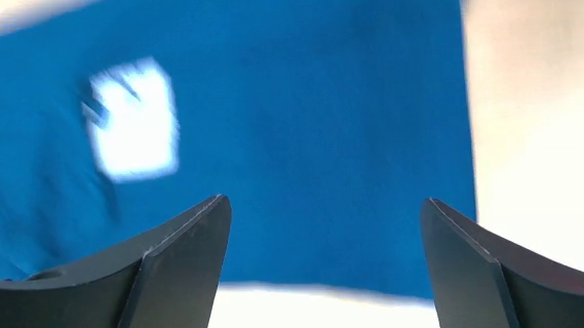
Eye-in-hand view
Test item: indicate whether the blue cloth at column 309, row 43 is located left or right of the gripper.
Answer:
Confirmed: left.
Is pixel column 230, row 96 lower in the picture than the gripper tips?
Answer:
No.
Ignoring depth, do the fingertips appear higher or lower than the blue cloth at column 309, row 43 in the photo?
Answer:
In the photo, the fingertips appear lower than the blue cloth at column 309, row 43.
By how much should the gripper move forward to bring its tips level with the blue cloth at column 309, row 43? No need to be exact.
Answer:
It's 20 centimeters.
